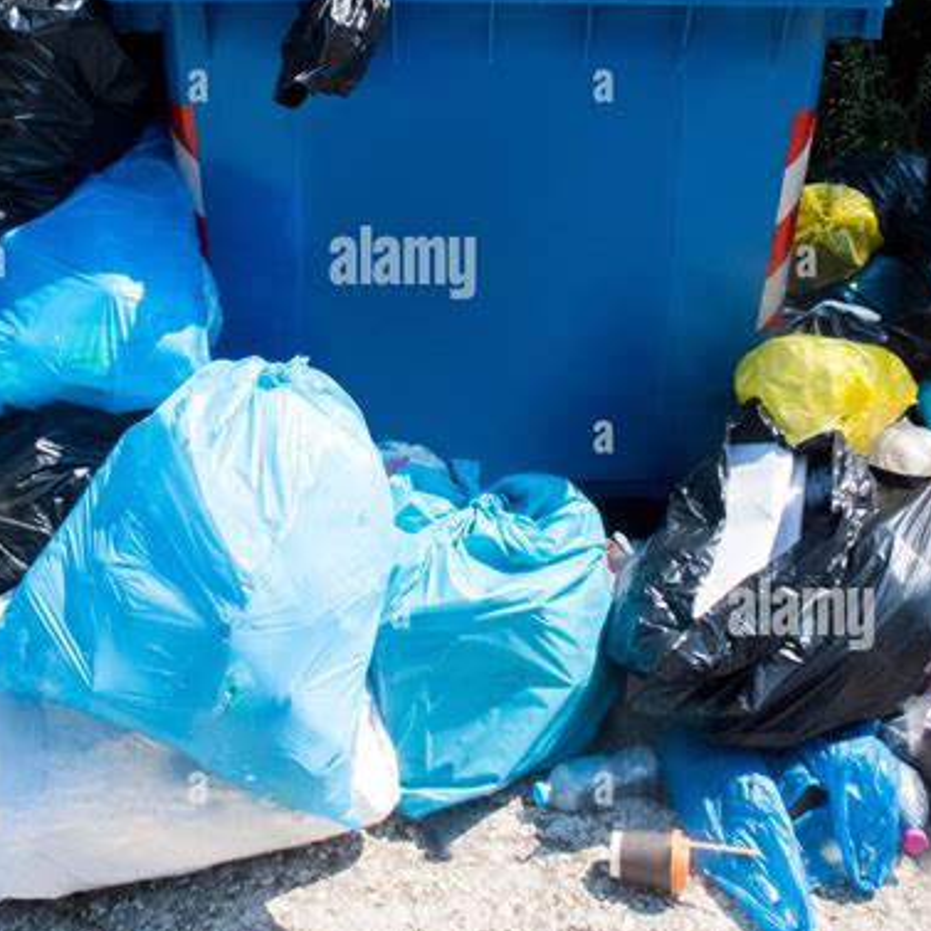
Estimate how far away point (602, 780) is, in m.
2.533
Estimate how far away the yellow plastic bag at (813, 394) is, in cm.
282.2
